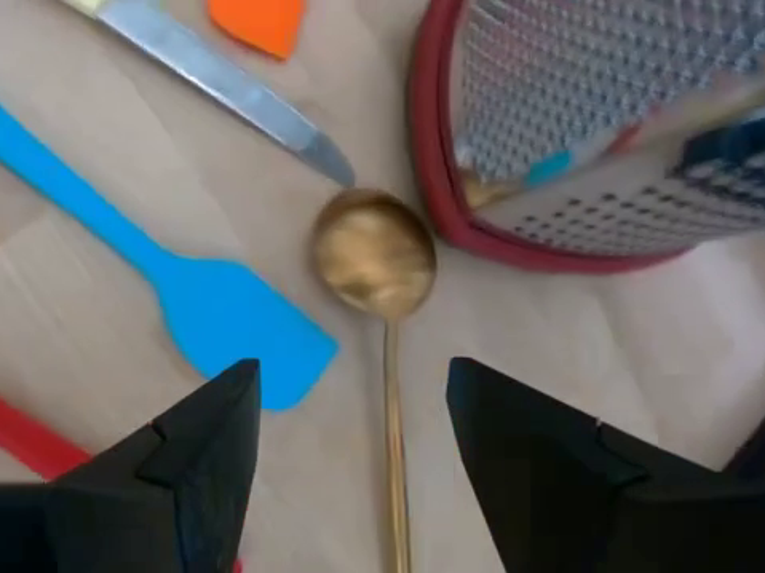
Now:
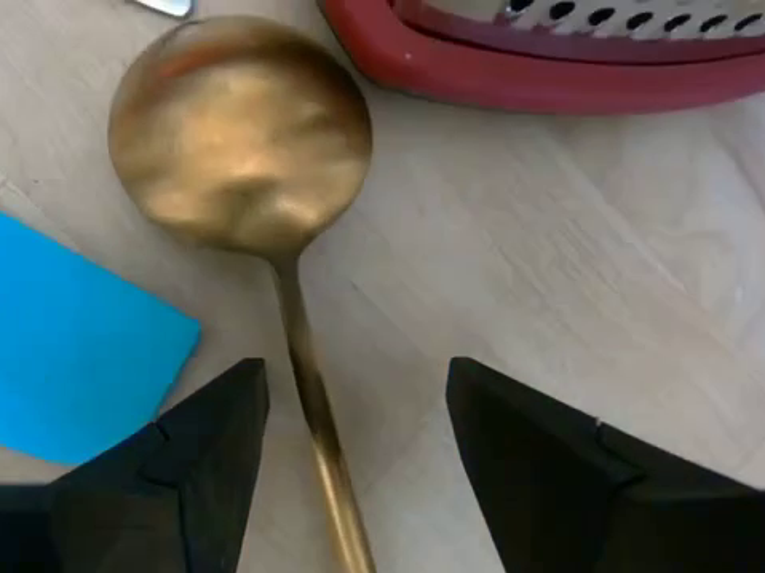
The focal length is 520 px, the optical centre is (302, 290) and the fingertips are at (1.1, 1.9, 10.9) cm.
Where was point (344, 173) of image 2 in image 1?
[420, 278]
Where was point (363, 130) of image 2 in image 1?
[430, 257]
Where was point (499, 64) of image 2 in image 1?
[500, 243]
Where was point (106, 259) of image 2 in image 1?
[296, 304]
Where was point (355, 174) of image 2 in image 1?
[425, 279]
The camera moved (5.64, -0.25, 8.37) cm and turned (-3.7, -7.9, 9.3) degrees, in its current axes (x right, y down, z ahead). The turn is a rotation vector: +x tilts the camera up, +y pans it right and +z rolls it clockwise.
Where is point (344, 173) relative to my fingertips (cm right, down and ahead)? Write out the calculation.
Same point in image 1: (420, 278)
Lens distortion: small
Without the rotation = (420, 278) rotated by (3.7, 7.9, -9.3) degrees = (492, 217)
Shift in x = 492 - 344 = 148 px
Pixels from centre = 492 - 302 = 190 px
Depth = (focal length · move right - pixels from centre · move ahead) / shift = (520 · 5.64 - 190 · 8.37) / 148 = (2932.8 - 1590.3) / 148 = 1342.5 / 148 = 9.1 cm
Right of the camera = (x - centre x) · depth / focal length = (344 - 302) · 9.1 / 520 = 0.7 cm
Down from the camera = (y - centre y) · depth / focal length = (173 - 290) · 9.1 / 520 = -2.0 cm
From the fingertips = (right, down, depth) - fingertips = (0.7, -2.0, 9.1) - (1.1, 1.9, 10.9) = (-0.4, -3.9, -1.8) cm
Between the fingers? no
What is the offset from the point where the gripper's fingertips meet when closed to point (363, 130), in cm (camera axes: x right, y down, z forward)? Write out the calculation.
Same point in image 1: (430, 257)
Lens distortion: small
Without the rotation = (430, 257) rotated by (3.7, 7.9, -9.3) degrees = (500, 194)
Shift in x = 500 - 363 = 137 px
Pixels from centre = 500 - 302 = 198 px
Depth = (focal length · move right - pixels from centre · move ahead) / shift = (520 · 5.64 - 198 · 8.37) / 137 = (2932.8 - 1657.26) / 137 = 1275.54 / 137 = 9.3 cm
Right of the camera = (x - centre x) · depth / focal length = (363 - 302) · 9.3 / 520 = 1.1 cm
Down from the camera = (y - centre y) · depth / focal length = (130 - 290) · 9.3 / 520 = -2.9 cm
From the fingertips = (right, down, depth) - fingertips = (1.1, -2.9, 9.3) - (1.1, 1.9, 10.9) = (0.0, -4.8, -1.6) cm
Between the fingers? no
